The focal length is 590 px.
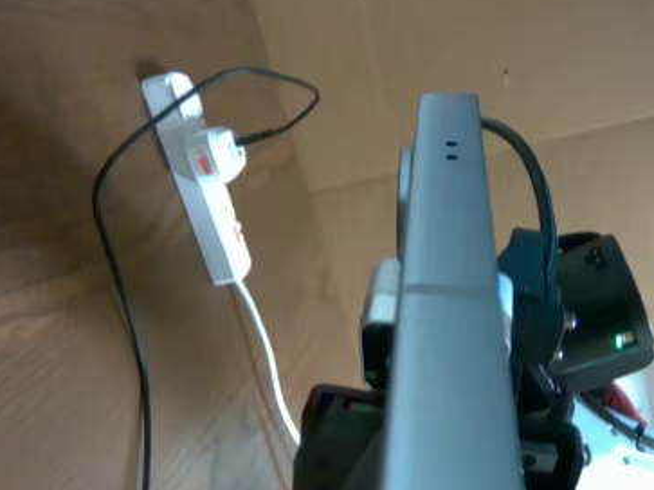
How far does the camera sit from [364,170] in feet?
3.263

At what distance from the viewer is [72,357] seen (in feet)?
1.340

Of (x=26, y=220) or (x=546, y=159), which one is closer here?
(x=26, y=220)

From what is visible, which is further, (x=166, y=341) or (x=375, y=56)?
(x=375, y=56)

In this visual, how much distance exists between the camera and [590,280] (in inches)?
9.83

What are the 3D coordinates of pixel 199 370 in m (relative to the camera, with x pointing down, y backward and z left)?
(0.113, -0.552, 0.112)

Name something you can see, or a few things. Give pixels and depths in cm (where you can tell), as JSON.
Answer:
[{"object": "white cord", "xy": [271, 361]}, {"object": "table", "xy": [9, 290], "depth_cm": 37.3}, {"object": "socket strip", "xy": [206, 173], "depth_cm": 56.8}, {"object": "black cable", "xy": [127, 308]}]

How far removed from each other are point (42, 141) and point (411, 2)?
0.637m

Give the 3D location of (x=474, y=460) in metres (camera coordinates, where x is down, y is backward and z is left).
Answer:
(0.024, -0.063, -0.016)

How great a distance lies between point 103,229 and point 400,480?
44.1 cm

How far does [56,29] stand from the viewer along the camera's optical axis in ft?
1.546

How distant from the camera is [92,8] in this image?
1.724ft

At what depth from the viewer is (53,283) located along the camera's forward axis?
40.7 centimetres

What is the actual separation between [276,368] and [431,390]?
0.620 metres

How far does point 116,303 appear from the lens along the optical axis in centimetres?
46.3

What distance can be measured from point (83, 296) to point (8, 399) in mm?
93

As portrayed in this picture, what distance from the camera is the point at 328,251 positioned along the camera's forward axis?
1057mm

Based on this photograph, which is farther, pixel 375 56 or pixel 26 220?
pixel 375 56
